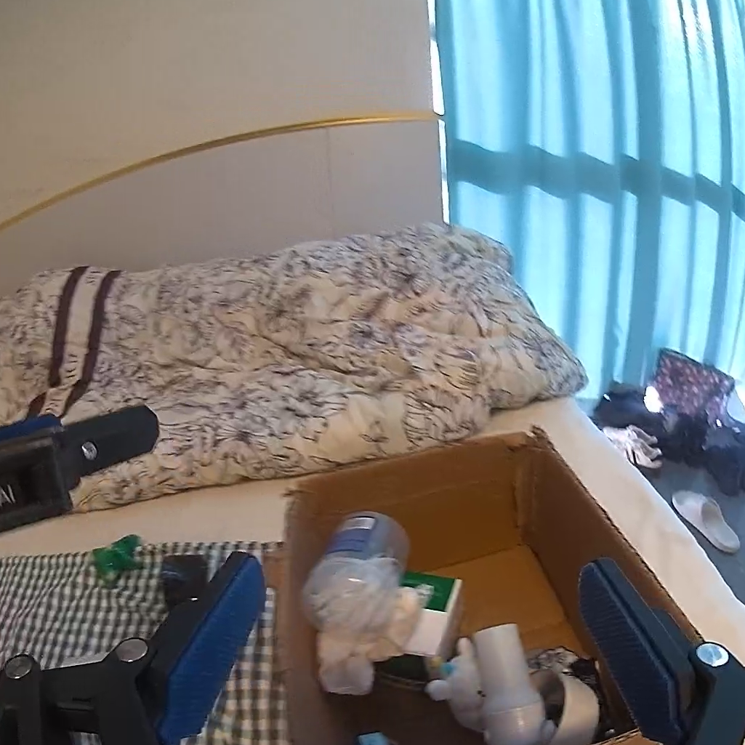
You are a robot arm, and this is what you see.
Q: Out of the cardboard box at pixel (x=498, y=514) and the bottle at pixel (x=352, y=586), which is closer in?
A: The bottle is nearer the lens.
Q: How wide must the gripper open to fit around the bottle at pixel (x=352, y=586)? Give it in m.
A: That'd be about 0.056 meters.
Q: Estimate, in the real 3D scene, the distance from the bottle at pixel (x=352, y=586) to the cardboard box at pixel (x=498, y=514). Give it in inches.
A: Around 7.5 inches.
